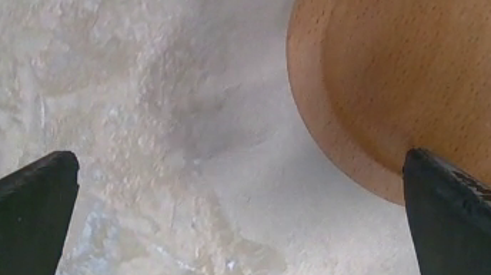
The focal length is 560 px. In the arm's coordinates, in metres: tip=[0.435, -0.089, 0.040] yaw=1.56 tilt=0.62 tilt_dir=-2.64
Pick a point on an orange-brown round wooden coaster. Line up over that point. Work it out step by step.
Orange-brown round wooden coaster: at (477, 23)
Where the gripper would land: (266, 131)
Offset right in the picture ≈ 0.056 m
Offset up in the picture ≈ 0.039 m
Picture right, in the arm's axes = (cos(yaw), sin(yaw)) = (cos(1.56), sin(1.56)) = (0.011, 1.000)
Picture up, in the arm's axes = (-sin(yaw), cos(yaw)) = (-1.000, 0.011)
Move = offset right * picture right + offset up * picture up = 0.056 * (0.011, 1.000) + 0.039 * (-1.000, 0.011) = (-0.038, 0.056) m
Target = tip + move = (0.435, -0.089) + (-0.038, 0.056) = (0.397, -0.033) m
Distance to move = sqrt((-0.038)^2 + 0.056^2) = 0.068 m
Already lined up (within 0.02 m)? 0.068 >= 0.02, so no
